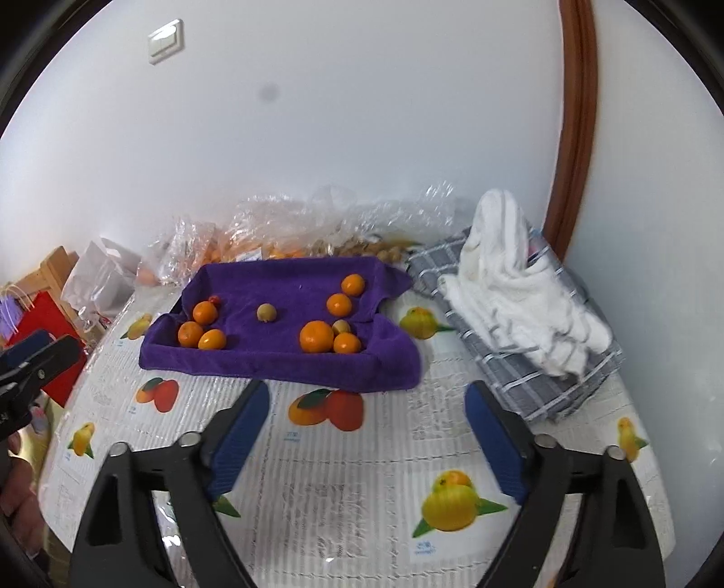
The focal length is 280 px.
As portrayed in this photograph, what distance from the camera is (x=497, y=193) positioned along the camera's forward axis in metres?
0.347

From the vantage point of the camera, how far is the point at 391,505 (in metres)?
0.204

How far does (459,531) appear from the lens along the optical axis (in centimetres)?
17.6

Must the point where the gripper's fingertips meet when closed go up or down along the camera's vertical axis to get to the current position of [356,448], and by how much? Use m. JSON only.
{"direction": "down", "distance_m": 0.103}

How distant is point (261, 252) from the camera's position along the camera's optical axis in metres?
0.481

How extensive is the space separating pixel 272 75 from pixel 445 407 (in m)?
0.577

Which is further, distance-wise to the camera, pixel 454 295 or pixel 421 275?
pixel 421 275

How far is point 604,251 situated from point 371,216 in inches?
17.91

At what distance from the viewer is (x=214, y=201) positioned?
502 mm

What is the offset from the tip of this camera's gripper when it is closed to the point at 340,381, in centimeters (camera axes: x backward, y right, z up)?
(-17.3, -3.0, -4.5)

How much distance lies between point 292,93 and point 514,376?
54.7 centimetres

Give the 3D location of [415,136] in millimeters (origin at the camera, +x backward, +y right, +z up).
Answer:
(-432, 86, 308)

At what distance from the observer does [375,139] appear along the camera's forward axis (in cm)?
43.7

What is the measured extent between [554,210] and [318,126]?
512mm

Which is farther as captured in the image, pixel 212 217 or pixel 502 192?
pixel 212 217

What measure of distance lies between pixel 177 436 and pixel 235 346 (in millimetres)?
150

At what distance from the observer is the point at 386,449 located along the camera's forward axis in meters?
0.250

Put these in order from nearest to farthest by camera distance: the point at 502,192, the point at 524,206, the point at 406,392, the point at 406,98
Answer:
the point at 406,392, the point at 502,192, the point at 406,98, the point at 524,206

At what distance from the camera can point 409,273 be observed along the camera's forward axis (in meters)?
0.459

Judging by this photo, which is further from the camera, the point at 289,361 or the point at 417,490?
the point at 289,361

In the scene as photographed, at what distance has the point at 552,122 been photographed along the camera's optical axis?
1.234ft

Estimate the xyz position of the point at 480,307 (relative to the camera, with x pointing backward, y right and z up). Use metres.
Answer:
(-0.329, 0.141, 0.000)

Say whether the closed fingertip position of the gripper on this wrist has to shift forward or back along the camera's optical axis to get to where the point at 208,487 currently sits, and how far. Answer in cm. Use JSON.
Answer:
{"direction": "back", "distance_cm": 7.3}

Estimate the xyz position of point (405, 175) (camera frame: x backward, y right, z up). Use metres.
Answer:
(-0.482, 0.071, 0.250)

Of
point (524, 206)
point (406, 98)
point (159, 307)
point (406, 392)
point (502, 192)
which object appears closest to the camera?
point (406, 392)

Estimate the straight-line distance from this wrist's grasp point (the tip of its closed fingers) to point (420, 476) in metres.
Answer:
0.163

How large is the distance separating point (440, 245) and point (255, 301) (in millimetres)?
314
